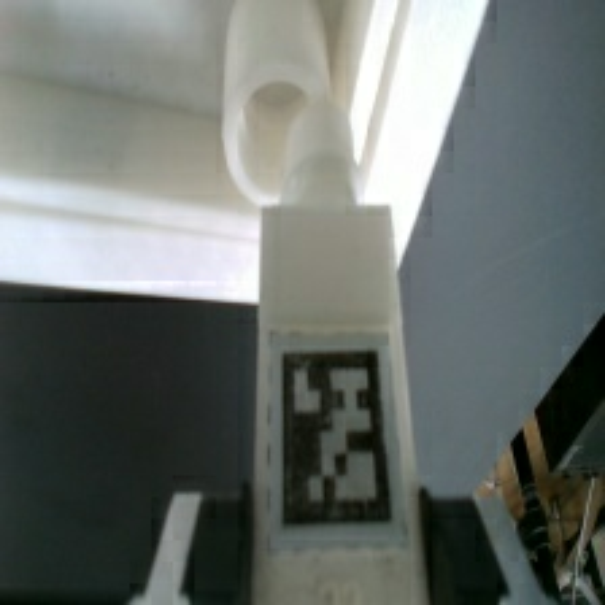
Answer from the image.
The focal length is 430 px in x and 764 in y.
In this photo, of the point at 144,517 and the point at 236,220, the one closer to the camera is the point at 236,220.
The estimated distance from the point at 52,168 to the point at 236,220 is 6 cm.
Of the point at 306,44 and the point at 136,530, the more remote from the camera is the point at 136,530.
